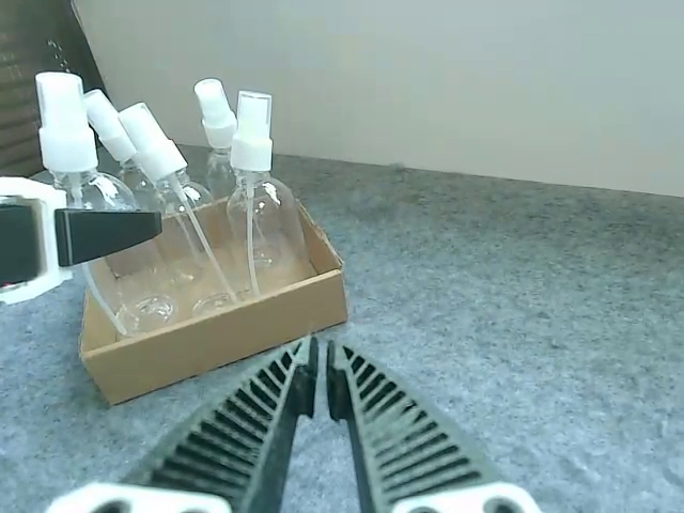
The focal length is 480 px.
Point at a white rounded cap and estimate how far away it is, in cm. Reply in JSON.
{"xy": [65, 134], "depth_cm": 21.6}
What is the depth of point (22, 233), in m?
0.180
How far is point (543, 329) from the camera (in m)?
0.285
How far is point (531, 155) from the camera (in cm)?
42.5
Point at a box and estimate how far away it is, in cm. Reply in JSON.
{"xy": [129, 368], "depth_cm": 26.7}
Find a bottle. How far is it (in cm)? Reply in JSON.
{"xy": [103, 117], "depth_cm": 29.9}
